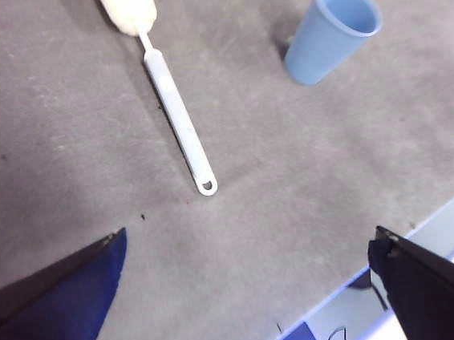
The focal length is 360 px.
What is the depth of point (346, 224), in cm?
40.6
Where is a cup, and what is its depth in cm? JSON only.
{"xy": [329, 34], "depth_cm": 40.2}
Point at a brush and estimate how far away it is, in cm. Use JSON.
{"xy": [171, 106], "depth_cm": 37.4}
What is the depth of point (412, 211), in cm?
45.5
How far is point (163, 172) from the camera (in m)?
0.351
